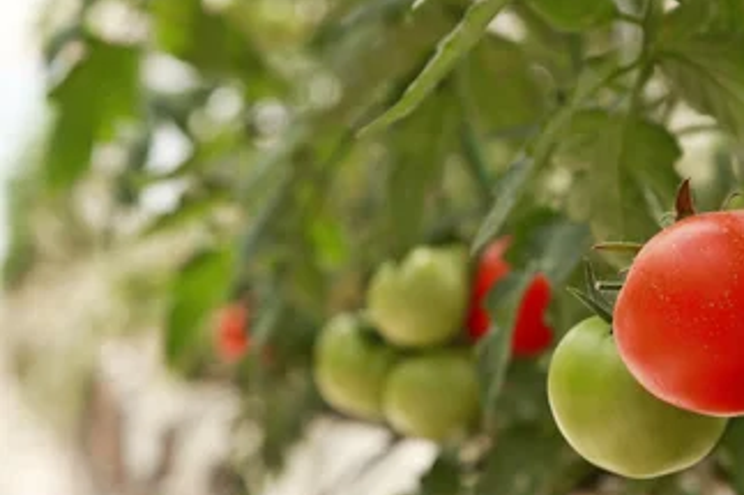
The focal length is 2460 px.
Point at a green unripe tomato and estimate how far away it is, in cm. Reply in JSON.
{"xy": [620, 410], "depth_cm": 84.3}
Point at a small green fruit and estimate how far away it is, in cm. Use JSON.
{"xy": [434, 397], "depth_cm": 138.8}
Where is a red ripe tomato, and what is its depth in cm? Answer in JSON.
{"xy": [724, 311], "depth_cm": 78.7}
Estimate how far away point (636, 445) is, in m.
0.848
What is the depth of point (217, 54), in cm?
170.8
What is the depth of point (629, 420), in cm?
84.3
